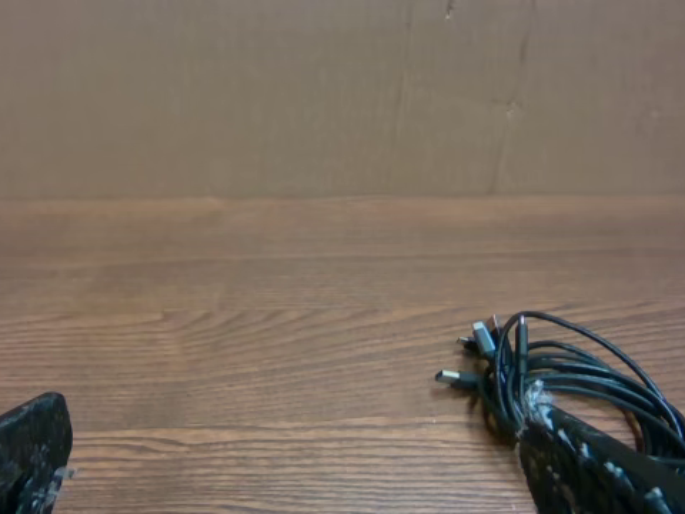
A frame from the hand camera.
1. Does point (x=206, y=127) appear deeper in the image than point (x=624, y=361)?
Yes
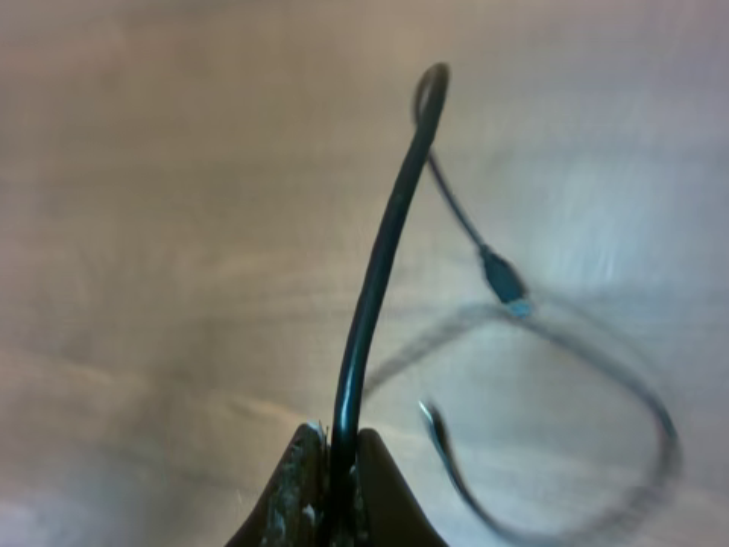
2. Does point (x=652, y=234) appear deeper in the image than point (x=315, y=201)?
No
